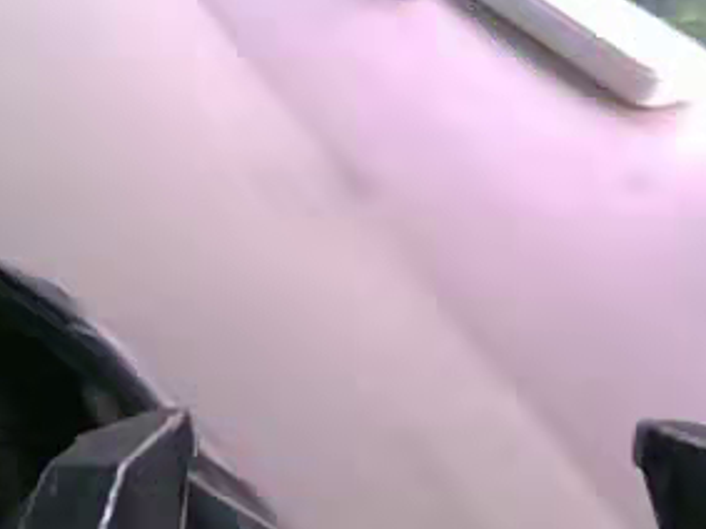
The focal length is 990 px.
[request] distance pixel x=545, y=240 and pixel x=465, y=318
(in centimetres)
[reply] 8 centimetres
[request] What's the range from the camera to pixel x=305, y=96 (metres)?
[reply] 0.51 metres
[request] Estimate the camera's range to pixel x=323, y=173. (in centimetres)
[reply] 46 centimetres
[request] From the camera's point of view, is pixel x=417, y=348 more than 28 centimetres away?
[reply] yes
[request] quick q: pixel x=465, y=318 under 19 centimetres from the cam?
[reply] no
